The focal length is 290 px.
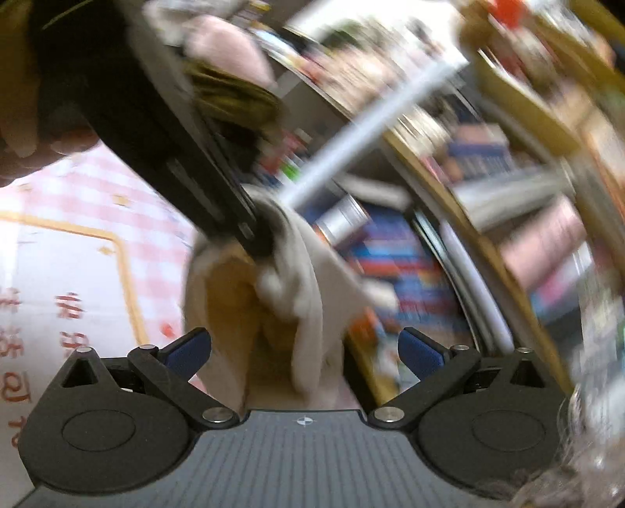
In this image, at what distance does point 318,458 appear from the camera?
0.140 feet

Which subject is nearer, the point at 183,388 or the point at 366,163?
the point at 183,388

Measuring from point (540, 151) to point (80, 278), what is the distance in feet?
2.480

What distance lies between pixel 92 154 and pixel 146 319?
252mm

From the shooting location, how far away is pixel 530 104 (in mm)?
375

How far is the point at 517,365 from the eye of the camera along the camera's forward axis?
0.213 ft

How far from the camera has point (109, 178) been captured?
31.2 cm

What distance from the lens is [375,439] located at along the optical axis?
1.87 inches

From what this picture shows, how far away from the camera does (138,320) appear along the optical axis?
0.783 ft

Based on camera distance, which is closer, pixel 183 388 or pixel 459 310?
pixel 183 388

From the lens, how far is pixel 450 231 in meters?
0.405

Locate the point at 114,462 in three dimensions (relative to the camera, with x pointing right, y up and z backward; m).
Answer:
(-0.034, -0.036, -0.034)

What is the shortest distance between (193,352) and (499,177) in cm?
56.7

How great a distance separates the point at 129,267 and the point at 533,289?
56.0cm

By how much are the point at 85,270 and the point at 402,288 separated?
0.505 metres

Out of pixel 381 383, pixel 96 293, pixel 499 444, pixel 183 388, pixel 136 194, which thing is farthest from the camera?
pixel 381 383

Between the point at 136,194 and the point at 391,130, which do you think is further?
the point at 391,130

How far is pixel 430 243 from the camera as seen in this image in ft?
1.602

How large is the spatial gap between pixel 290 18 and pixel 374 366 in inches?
65.43

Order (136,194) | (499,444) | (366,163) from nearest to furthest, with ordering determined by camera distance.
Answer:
1. (499,444)
2. (136,194)
3. (366,163)

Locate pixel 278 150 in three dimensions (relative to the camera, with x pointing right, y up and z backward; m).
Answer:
(-0.071, 0.314, -0.796)

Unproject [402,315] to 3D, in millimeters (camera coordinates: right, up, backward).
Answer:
(187, -104, -521)

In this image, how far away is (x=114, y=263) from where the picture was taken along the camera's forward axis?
252 mm
